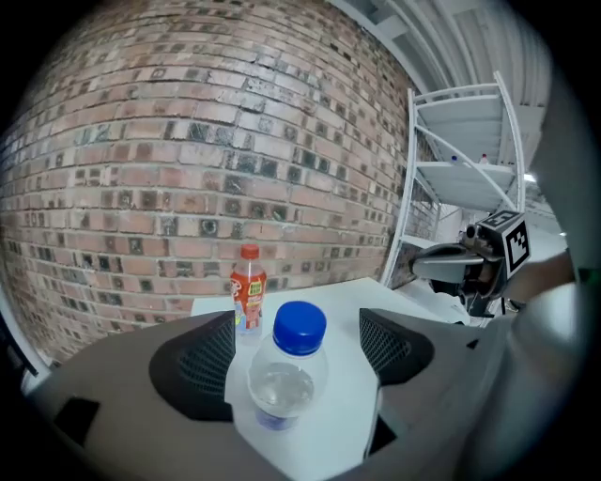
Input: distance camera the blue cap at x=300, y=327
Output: Roughly 6.8 centimetres.
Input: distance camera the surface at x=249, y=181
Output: Roughly 36.5 centimetres.
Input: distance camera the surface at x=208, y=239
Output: Roughly 35.0 centimetres.
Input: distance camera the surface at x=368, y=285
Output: Roughly 66.5 centimetres.
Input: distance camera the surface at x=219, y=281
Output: Roughly 38.8 centimetres.
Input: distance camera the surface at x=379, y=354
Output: Roughly 5.7 centimetres.
